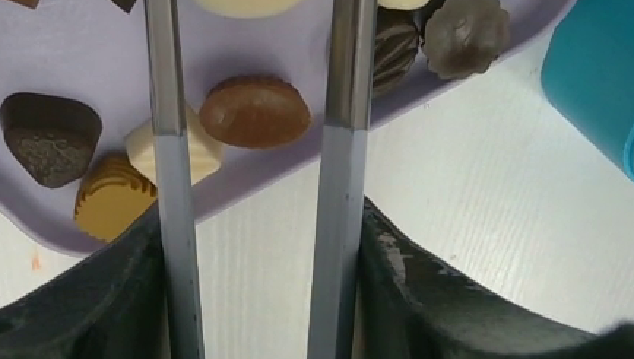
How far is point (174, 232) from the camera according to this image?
10.7 centimetres

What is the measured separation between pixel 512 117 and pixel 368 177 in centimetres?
6.2

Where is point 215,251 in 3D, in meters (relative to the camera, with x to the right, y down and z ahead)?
(-0.043, 0.030, 0.267)

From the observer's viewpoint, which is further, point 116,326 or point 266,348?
point 266,348

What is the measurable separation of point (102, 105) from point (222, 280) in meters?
0.101

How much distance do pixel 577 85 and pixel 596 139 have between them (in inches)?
0.80

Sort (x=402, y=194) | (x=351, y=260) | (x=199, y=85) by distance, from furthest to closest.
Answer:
(x=402, y=194)
(x=199, y=85)
(x=351, y=260)

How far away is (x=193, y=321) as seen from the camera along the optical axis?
0.111 meters

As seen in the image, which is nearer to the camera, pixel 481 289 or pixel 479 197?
pixel 481 289

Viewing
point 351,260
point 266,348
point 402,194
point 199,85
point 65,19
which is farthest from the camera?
point 266,348

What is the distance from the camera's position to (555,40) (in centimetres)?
23.8

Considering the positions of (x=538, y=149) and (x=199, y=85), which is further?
(x=538, y=149)

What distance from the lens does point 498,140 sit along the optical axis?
10.44 inches

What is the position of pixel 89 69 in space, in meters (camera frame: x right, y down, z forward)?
(-0.075, -0.036, 0.202)

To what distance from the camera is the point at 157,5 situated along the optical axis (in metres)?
0.094

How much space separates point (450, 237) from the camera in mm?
293

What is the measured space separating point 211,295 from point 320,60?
122 mm

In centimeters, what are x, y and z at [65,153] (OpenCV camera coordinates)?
(-8.2, -0.8, 20.1)

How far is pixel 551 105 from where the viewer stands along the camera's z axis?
0.853 feet

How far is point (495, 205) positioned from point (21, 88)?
0.658ft

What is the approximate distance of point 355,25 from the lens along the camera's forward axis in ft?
0.310

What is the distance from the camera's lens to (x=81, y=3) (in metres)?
0.188
